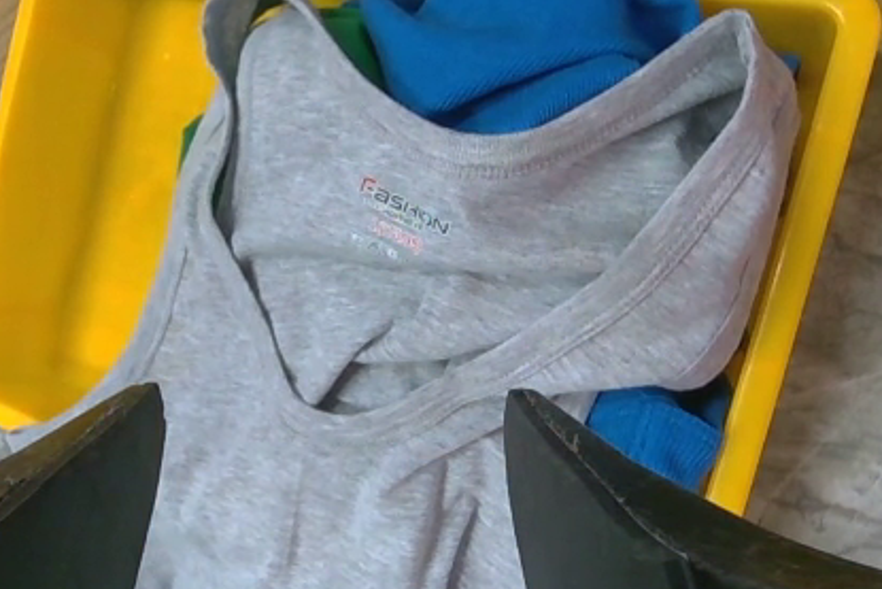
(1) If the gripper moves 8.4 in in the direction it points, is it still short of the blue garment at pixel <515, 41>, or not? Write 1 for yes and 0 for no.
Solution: 0
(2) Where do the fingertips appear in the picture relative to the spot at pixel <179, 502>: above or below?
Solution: The fingertips appear above the spot at pixel <179, 502> in the picture.
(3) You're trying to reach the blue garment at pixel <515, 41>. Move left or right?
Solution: It's right for the blue garment at pixel <515, 41>.
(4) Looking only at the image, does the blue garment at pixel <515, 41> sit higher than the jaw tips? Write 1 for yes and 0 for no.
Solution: 1.
